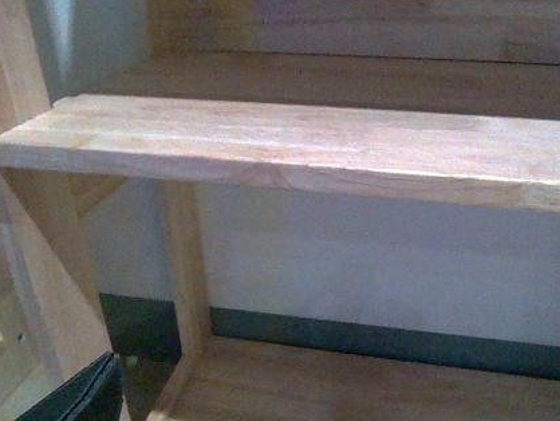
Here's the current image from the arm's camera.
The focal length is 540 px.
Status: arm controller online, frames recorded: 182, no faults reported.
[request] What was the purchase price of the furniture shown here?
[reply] The photo cannot show what the furniture cost.
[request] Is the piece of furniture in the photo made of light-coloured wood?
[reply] Yes, it appears to be made of light-coloured wood.
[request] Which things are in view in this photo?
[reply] The photo shows wooden shelving with boards and upright posts, a pale wall with a dark band along its lower part, and part of a dark object at the lower left edge.
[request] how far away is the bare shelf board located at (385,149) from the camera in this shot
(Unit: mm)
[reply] 295 mm
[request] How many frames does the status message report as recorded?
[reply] 182 frames.
